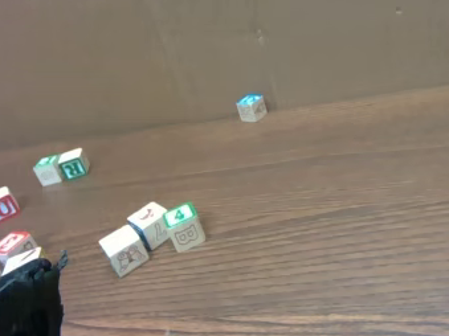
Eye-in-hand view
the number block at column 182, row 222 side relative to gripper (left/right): left
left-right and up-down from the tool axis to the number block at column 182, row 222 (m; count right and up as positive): [-0.098, -0.173]
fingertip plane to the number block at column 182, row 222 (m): 0.250
